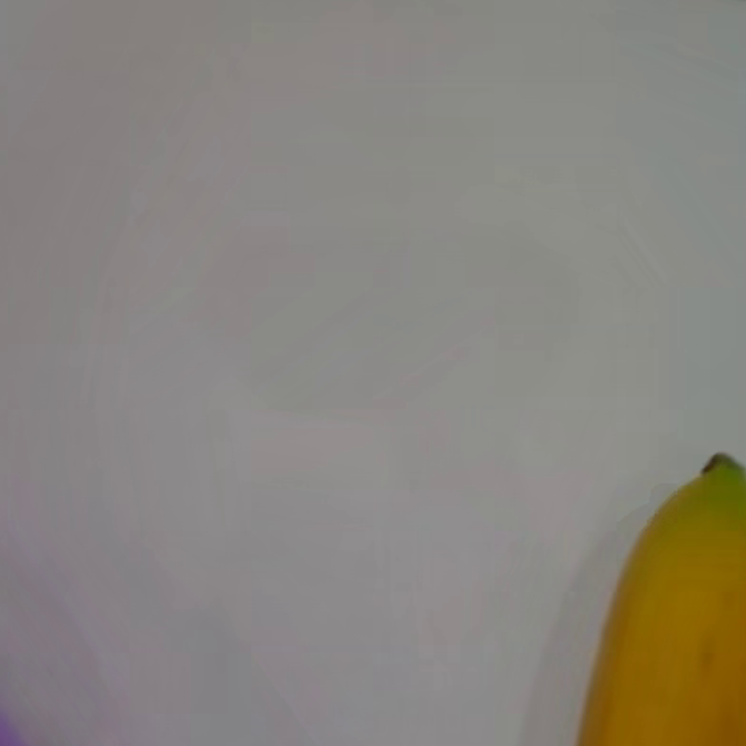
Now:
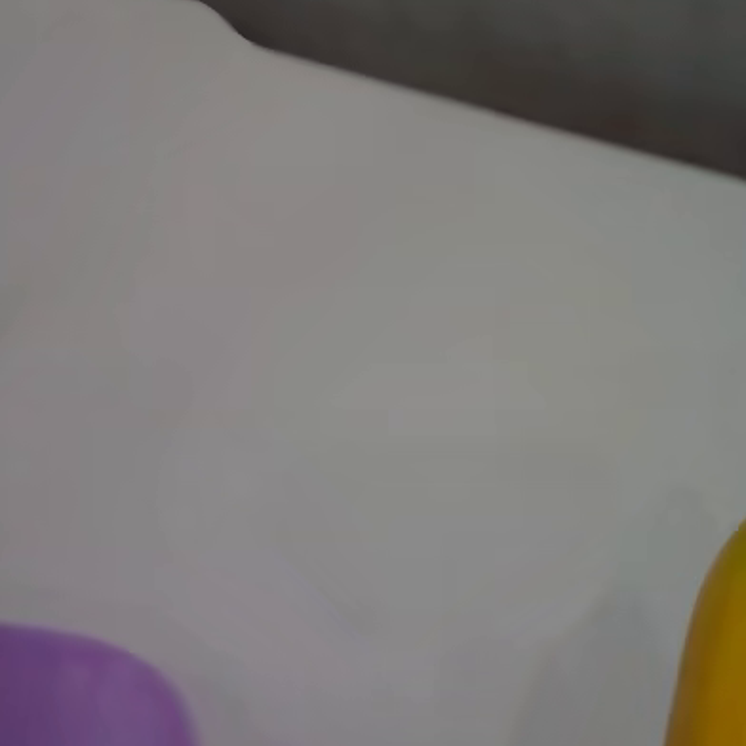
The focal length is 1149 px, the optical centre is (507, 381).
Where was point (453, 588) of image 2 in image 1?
[221, 424]
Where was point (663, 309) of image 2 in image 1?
[448, 116]
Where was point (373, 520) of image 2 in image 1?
[139, 362]
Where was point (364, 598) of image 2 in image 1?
[128, 442]
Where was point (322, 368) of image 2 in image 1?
[86, 206]
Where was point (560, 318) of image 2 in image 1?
[340, 134]
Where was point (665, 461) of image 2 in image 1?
[443, 277]
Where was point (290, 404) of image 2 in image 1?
[51, 247]
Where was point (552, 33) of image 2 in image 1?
out of view
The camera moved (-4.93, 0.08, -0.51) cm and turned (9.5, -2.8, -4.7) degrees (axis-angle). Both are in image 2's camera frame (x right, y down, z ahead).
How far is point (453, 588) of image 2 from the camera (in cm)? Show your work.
Match in image 1: (221, 424)
Lens distortion: small
Corrected for the turn = (221, 424) rotated by (-9.5, 2.8, 4.7) degrees = (265, 594)
Parallax in x = 265 - 453 = -188 px
Pixels from centre = 265 - 507 = -242 px
Depth = (focal length * move right - pixels from centre * move ahead) / parallax = (1149 * (-4.93) - (-242) * (-0.51)) / (-188) = (-5664.57 - 123.42) / (-188) = -5787.99 / (-188) = 30.8 cm
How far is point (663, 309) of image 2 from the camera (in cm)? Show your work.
Match in image 1: (448, 116)
Lens distortion: small
Corrected for the turn = (448, 116) rotated by (-9.5, 2.8, 4.7) degrees = (519, 309)
Parallax in x = 519 - 663 = -144 px
Pixels from centre = 519 - 507 = 12 px
Depth = (focal length * move right - pixels from centre * move ahead) / parallax = (1149 * (-4.93) - 12 * (-0.51)) / (-144) = (-5664.57 - (-6.12)) / (-144) = -5658.45 / (-144) = 39.3 cm
